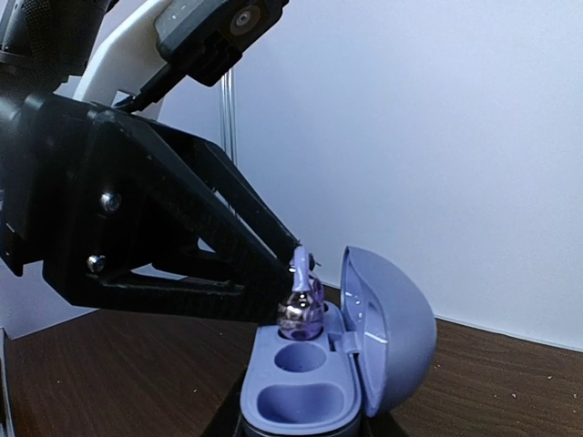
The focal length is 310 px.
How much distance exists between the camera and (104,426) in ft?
0.97

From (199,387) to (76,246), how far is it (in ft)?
1.34

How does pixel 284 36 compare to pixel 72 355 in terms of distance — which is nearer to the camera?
pixel 72 355

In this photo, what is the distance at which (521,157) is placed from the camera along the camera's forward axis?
42.9 cm

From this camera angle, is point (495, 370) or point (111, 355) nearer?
point (495, 370)

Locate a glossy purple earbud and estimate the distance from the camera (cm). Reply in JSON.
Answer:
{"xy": [301, 305], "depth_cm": 8.4}

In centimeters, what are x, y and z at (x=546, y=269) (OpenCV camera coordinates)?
(45.1, 9.5, 42.5)

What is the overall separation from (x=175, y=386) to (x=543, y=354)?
0.62m

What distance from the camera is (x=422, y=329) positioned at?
62 mm

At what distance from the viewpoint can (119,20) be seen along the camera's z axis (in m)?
0.56

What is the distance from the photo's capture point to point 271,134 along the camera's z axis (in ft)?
2.58

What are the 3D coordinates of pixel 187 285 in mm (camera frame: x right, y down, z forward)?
(-34, 21, 90)

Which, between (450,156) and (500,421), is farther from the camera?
(450,156)

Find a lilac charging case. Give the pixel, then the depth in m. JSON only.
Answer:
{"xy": [310, 391], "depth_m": 0.061}

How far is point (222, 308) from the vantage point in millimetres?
89

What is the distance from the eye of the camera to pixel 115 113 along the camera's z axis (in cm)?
7.7

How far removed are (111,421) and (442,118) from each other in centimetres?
72.7

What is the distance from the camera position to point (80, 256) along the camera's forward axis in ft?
0.27

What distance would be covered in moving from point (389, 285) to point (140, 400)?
1.481ft
